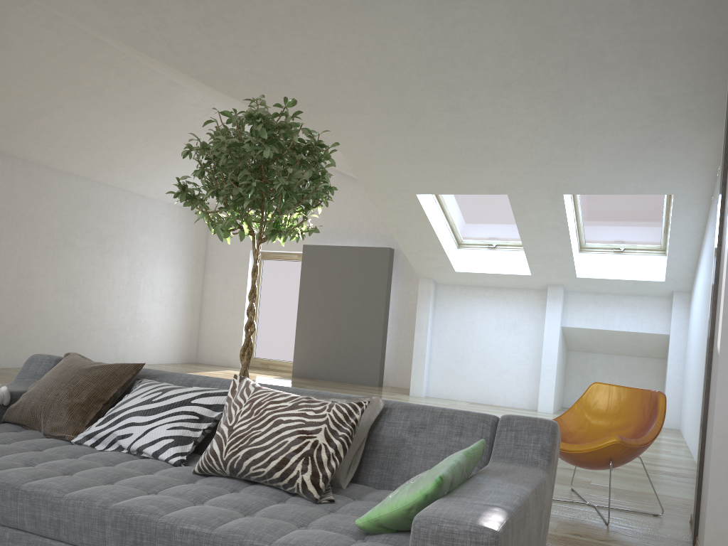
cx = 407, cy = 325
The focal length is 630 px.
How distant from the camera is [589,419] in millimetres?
4027

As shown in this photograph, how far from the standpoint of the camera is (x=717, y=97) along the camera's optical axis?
4927mm

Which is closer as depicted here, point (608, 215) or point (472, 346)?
point (608, 215)

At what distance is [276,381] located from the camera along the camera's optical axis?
9593 mm

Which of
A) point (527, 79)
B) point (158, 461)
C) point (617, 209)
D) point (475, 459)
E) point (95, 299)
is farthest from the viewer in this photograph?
point (95, 299)

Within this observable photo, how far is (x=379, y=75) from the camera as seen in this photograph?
5492 mm

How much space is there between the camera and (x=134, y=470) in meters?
2.12

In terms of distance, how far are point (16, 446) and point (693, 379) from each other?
19.9ft

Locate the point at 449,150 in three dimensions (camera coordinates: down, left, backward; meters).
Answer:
(-1.74, -0.42, -6.26)

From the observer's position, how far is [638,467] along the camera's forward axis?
511cm

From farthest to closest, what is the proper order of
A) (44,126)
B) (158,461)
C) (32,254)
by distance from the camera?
(32,254)
(44,126)
(158,461)

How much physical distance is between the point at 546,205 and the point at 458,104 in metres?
1.70

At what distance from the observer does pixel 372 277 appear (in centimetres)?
1021

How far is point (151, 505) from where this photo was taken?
1.75 metres

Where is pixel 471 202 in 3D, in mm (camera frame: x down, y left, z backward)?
(-1511, -786, -7745)

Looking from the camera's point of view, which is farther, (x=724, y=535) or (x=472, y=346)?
(x=472, y=346)

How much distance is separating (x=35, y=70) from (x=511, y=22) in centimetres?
520

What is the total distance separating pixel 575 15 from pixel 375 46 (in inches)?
63.6

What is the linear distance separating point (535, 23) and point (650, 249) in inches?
157

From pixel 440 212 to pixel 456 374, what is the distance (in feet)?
7.95

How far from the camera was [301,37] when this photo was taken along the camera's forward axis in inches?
208

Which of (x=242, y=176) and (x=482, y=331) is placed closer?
(x=242, y=176)

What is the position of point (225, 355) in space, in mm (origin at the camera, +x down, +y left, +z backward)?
(559, 3337, -11571)
